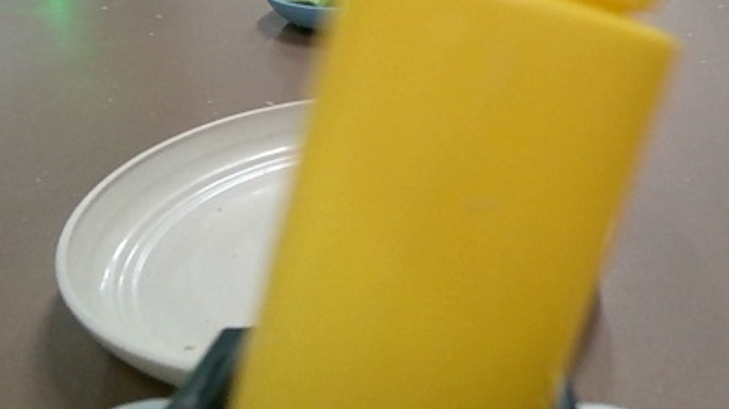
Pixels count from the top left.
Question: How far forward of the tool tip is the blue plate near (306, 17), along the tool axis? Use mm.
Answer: 404

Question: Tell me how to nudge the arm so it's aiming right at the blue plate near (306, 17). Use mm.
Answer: 89 to the left and 81 up

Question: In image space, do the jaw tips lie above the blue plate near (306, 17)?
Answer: no

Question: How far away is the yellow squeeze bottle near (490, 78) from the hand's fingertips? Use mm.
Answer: 98

